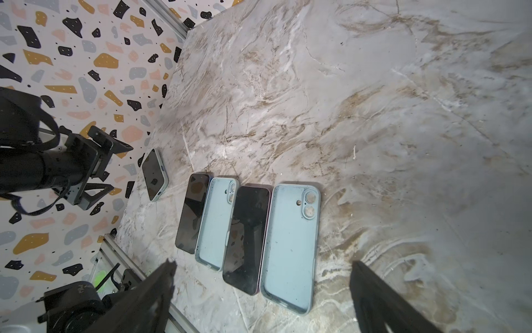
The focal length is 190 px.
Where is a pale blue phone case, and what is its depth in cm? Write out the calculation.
Location: (289, 255)
Edge pixels: (264, 246), (316, 250)
Apparent size = sqrt((316 - 264)^2 + (250 - 246)^2) = 52 px
True size: about 7.7 cm
Depth = focal length * true size / apparent size = 190 * 7.7 / 52 = 28.1 cm
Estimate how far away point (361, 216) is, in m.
0.226
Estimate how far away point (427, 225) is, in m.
0.192
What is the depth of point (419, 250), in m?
0.190
